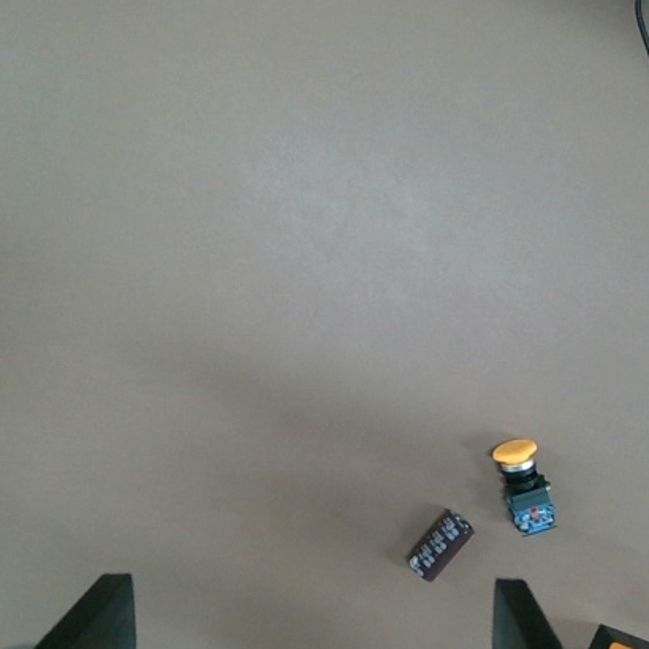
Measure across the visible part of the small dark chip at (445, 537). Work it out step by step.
Real span ≈ 6.5 cm
Edges: (415, 572), (463, 517)
Span in the image = √((463 − 415)² + (572 − 517)²) = 73 px
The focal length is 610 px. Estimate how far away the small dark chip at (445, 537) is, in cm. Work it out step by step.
Depth = focal length × real span / span in the image = 610 × 6.5 / 73 = 54.3 cm
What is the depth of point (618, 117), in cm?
52.4
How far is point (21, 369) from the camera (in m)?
0.56
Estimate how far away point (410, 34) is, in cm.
51.9
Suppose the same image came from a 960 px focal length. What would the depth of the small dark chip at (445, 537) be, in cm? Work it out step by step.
Depth = focal length × real span / span in the image = 960 × 6.5 / 73 = 85.5 cm
